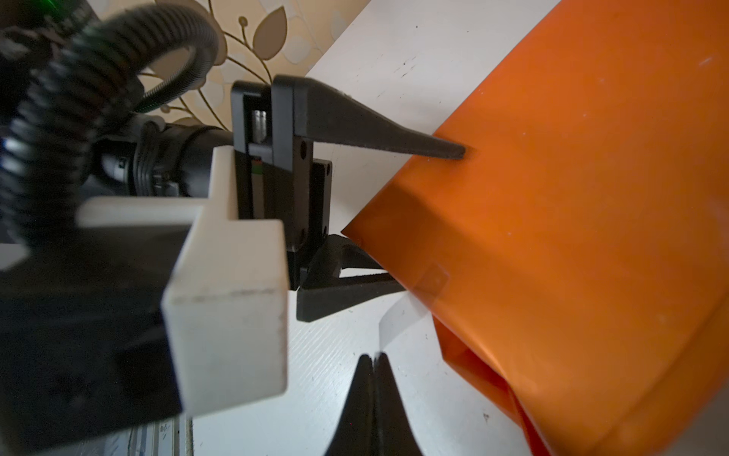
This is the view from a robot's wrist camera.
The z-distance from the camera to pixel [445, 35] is 34.5 centimetres.
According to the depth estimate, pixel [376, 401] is 7.4 centimetres from the camera.
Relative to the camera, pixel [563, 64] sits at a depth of 12.4 centimetres.
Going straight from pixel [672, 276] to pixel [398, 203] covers 9.8 centimetres.
